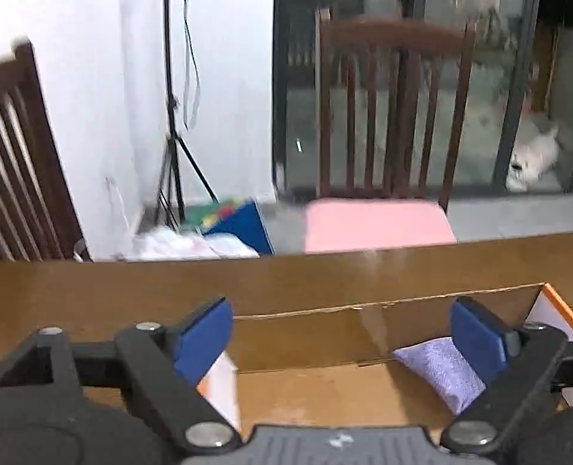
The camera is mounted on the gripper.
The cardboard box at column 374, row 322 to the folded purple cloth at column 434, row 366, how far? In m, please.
0.07 meters
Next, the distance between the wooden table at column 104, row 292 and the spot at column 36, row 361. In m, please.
0.43 meters
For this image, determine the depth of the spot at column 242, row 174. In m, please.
1.89 meters
